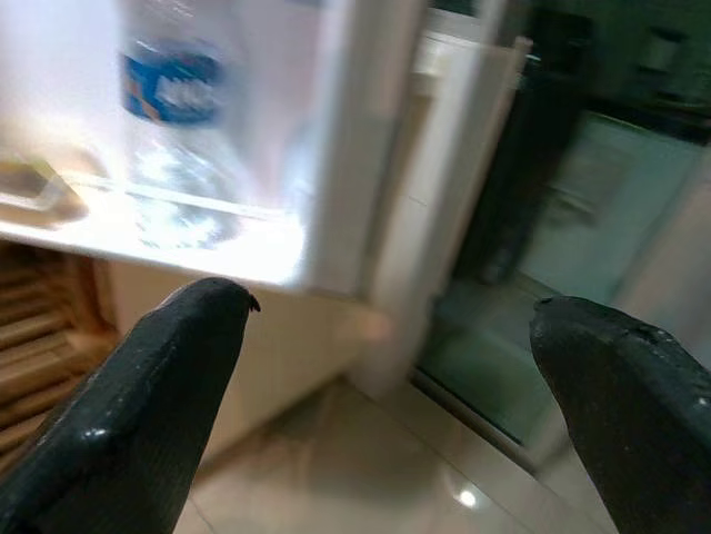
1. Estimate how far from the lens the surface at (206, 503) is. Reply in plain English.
Approximately 819 millimeters.
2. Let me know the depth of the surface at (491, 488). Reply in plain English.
The camera is 906 millimeters from the surface at (491, 488).
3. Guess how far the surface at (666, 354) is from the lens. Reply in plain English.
67 millimeters.
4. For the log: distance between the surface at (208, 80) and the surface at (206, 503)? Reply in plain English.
Approximately 801 millimeters.
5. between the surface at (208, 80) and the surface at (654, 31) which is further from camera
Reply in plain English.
the surface at (654, 31)
